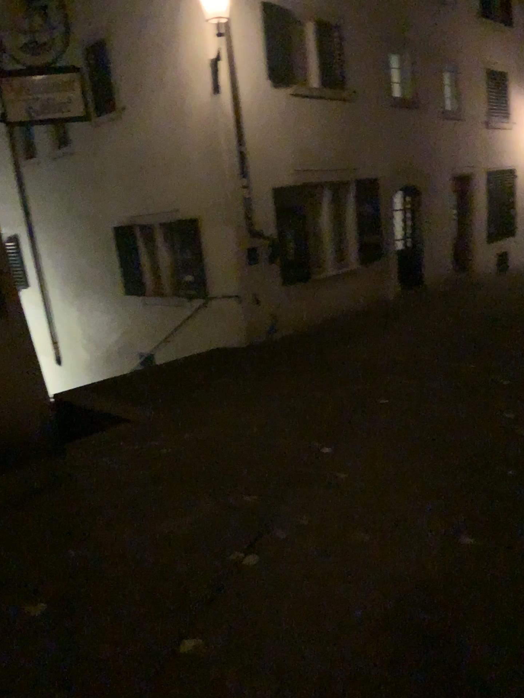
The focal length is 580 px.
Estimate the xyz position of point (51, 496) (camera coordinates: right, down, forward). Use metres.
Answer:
(-1.52, 1.13, 4.22)

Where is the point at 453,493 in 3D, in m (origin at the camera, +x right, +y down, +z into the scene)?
(1.25, 0.99, 3.77)

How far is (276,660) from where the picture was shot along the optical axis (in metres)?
2.36

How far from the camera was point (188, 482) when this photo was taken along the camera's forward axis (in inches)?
173

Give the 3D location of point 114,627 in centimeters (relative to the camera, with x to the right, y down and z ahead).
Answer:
(-67, 131, 264)

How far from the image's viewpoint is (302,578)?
296 cm

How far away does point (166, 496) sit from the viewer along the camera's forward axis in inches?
163

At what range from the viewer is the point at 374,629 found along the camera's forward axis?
8.07ft

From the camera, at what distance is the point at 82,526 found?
369cm

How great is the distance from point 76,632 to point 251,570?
921mm

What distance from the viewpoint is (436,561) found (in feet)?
9.70

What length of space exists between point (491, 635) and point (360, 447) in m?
2.53

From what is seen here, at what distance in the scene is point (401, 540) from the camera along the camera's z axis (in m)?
3.24

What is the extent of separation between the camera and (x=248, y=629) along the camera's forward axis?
2.58m

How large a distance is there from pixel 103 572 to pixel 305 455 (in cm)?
210

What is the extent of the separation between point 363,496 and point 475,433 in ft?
4.60
